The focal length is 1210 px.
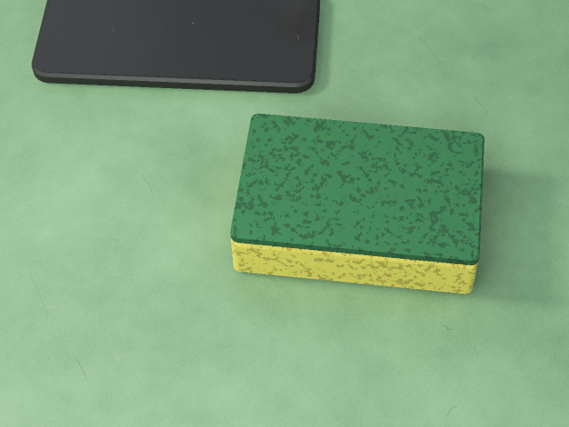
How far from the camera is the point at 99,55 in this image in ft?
2.138

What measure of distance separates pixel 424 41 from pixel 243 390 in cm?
23.3

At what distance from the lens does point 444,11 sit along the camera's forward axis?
26.68 inches

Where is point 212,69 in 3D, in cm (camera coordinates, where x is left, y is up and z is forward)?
(3.8, 7.7, 64.4)

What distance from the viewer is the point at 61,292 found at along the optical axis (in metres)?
0.576

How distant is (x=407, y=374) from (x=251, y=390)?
7.1 cm

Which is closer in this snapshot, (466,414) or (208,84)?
(466,414)

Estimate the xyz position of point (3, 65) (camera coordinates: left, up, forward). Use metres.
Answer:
(0.154, 0.081, 0.660)

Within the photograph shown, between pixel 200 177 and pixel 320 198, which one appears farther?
pixel 200 177

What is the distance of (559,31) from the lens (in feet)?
2.189

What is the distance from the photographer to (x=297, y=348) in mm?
557

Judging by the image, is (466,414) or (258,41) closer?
(466,414)

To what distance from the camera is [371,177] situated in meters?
0.572

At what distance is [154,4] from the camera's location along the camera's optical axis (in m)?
0.673

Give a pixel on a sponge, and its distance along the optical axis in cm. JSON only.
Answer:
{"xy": [359, 203], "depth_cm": 56.4}

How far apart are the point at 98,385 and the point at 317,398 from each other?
0.100 metres

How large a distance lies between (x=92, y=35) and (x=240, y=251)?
17.2 cm

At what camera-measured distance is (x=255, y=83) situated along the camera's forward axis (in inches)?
25.18
